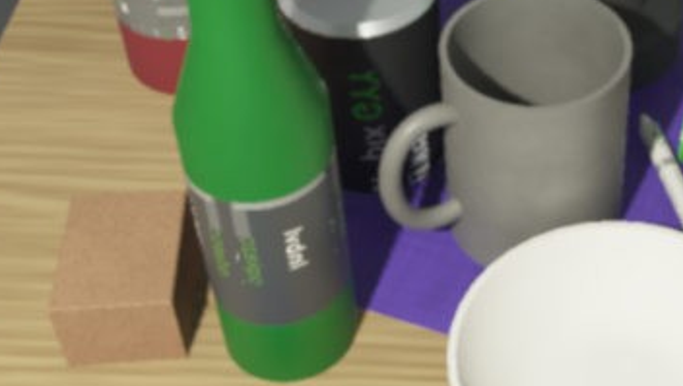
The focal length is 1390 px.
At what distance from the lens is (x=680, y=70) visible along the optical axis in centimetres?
73.5

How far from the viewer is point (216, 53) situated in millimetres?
504

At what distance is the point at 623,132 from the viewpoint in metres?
0.613

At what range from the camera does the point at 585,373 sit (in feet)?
1.980

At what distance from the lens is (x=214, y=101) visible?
51.3 cm

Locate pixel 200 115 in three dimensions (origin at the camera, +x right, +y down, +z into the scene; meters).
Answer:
(-0.051, -0.029, 0.519)

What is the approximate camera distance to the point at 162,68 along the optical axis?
0.745m

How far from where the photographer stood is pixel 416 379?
0.616 metres

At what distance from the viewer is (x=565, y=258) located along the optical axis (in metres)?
0.616

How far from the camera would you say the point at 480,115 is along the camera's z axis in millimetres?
584
